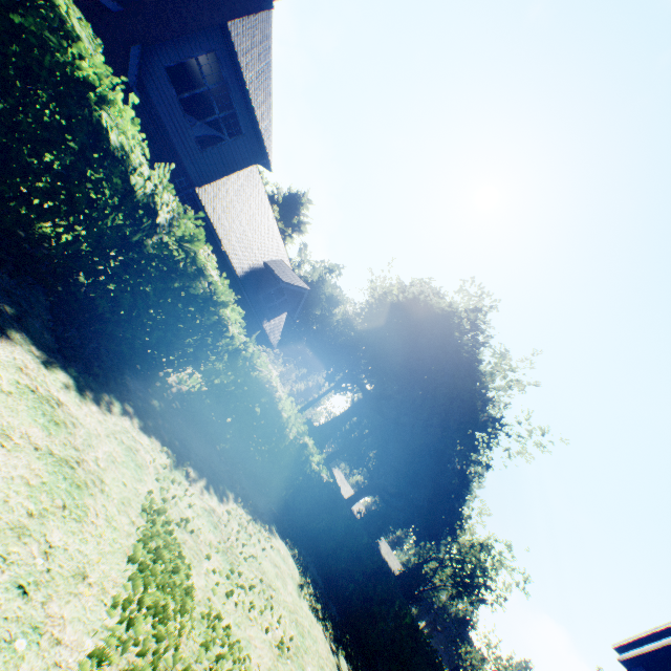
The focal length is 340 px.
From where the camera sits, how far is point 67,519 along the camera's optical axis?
294 centimetres

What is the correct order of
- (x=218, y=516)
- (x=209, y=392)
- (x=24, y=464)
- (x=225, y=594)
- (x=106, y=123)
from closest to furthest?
1. (x=24, y=464)
2. (x=106, y=123)
3. (x=225, y=594)
4. (x=218, y=516)
5. (x=209, y=392)

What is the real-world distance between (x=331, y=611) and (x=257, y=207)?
19410 mm

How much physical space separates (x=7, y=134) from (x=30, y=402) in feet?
10.4

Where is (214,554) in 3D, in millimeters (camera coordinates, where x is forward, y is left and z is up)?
(5797, 2092, -3777)

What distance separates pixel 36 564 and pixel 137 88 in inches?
566

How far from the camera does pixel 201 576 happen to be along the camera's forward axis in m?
5.01

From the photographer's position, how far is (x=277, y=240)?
22516 millimetres

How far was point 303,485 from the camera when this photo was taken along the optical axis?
13680 millimetres

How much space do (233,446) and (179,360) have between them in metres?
4.02

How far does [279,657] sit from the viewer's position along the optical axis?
561 cm

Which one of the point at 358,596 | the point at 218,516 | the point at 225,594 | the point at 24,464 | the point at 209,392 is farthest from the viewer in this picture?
the point at 358,596

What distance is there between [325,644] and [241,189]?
61.7 feet

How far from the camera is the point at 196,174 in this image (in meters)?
13.9

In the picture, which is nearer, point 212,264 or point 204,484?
point 212,264

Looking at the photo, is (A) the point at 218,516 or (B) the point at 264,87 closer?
(A) the point at 218,516

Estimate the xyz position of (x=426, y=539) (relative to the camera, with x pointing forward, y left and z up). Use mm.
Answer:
(52469, -14183, -31891)

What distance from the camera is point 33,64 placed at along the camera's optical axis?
12.7 ft

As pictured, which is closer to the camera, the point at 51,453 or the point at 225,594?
the point at 51,453

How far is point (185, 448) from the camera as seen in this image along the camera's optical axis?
686 cm

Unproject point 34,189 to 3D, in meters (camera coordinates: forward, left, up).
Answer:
(4.29, 3.85, 1.87)

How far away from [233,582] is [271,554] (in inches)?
118

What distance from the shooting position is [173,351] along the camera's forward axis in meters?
6.82
